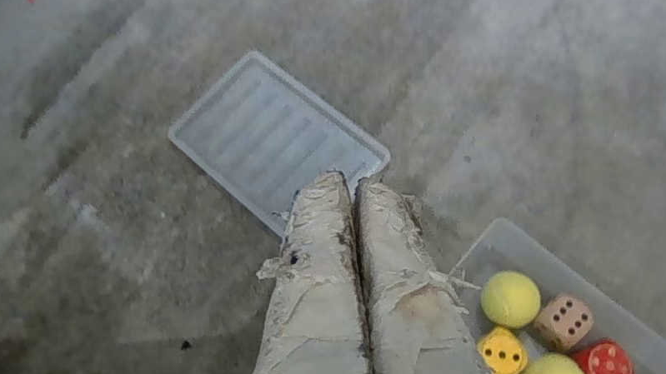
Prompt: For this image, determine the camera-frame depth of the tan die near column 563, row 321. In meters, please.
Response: About 0.593 m from the camera.

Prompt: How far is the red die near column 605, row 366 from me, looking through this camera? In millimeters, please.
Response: It's 574 mm away.

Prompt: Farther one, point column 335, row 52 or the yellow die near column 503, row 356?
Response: That would be point column 335, row 52.

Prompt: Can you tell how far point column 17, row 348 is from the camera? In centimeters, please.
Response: About 66.2 cm from the camera.

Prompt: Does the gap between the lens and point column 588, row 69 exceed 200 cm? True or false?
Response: False.

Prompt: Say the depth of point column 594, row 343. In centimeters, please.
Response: Roughly 59.5 cm from the viewpoint.

